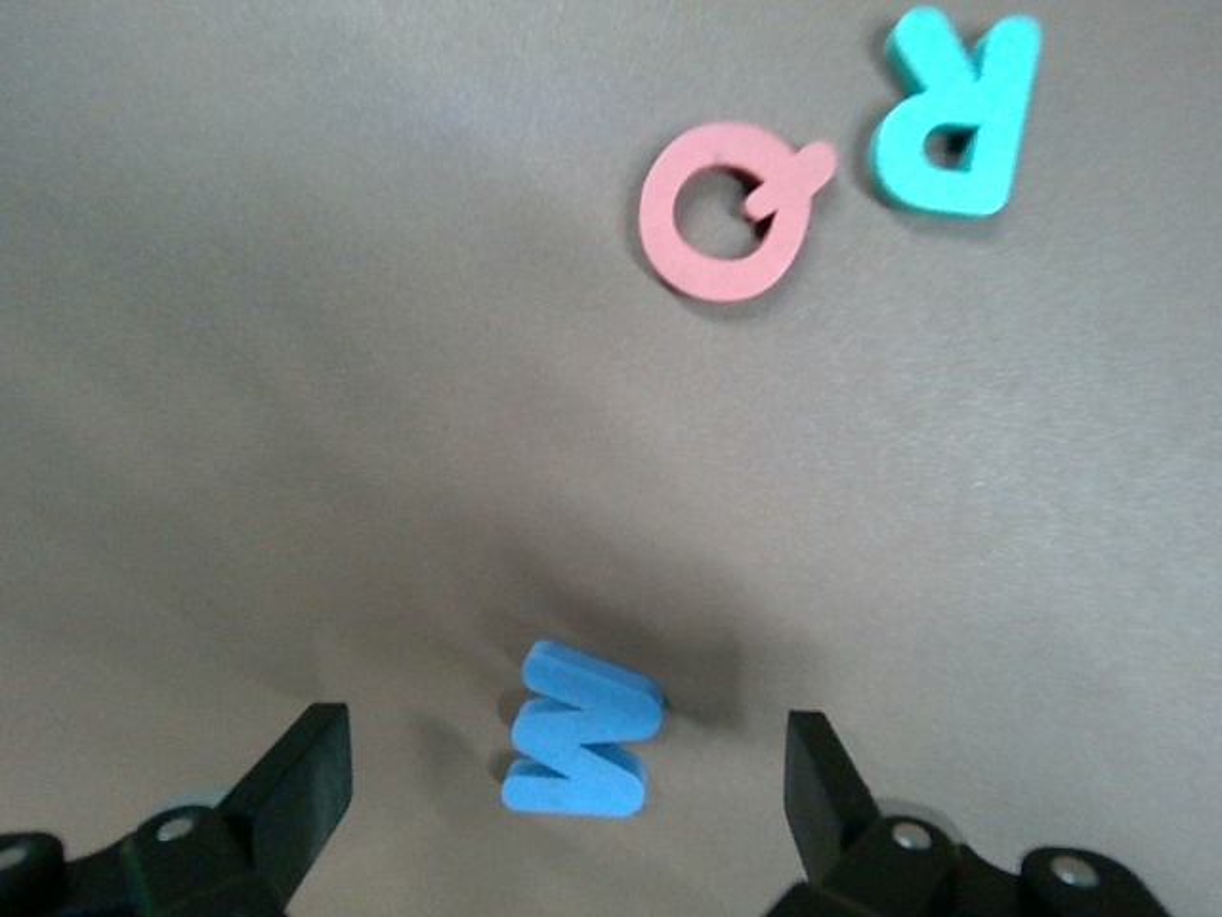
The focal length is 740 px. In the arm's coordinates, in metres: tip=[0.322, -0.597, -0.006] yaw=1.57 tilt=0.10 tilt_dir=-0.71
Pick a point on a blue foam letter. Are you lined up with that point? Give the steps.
Blue foam letter: pixel (978, 96)
Spot straight below the gripper: (570, 746)
Offset right in the picture ≈ 0.080 m
Offset up in the picture ≈ 0.130 m
Picture right, in the arm's axes = (cos(yaw), sin(yaw)) = (cos(1.57), sin(1.57)) = (0.001, 1.000)
Picture up, in the arm's axes = (-sin(yaw), cos(yaw)) = (-1.000, 0.001)
Move = offset right × picture right + offset up × picture up = 0.080 × (0.001, 1.000) + 0.130 × (-1.000, 0.001) = (-0.130, 0.080) m
New position = tip + move = (0.322, -0.597) + (-0.130, 0.080) = (0.192, -0.517) m
Length of the move = √((-0.130)² + 0.080²) = 0.153 m
Lined up (within 0.02 m)? 0.153 ≥ 0.02, so no
